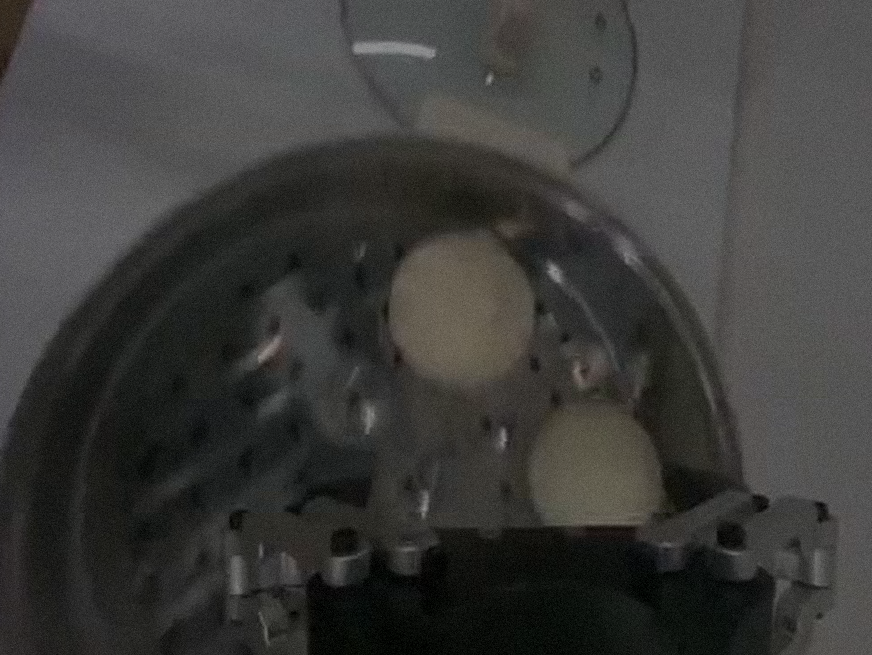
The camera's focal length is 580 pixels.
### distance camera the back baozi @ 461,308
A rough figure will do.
275 mm.

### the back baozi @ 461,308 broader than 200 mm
No.

